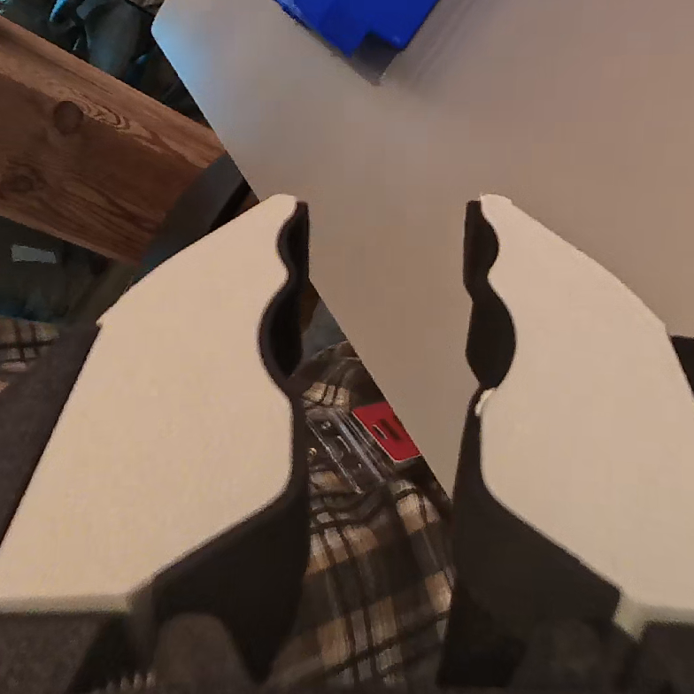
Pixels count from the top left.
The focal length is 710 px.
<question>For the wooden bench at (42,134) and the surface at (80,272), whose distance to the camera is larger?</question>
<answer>surface at (80,272)</answer>
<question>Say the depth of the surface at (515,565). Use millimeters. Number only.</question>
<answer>71</answer>
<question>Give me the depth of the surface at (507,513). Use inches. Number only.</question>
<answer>2.8</answer>
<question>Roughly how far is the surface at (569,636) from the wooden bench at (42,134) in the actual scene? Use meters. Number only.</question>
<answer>0.873</answer>
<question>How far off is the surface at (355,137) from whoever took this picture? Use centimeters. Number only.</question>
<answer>37.5</answer>
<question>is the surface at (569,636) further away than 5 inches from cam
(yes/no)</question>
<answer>no</answer>
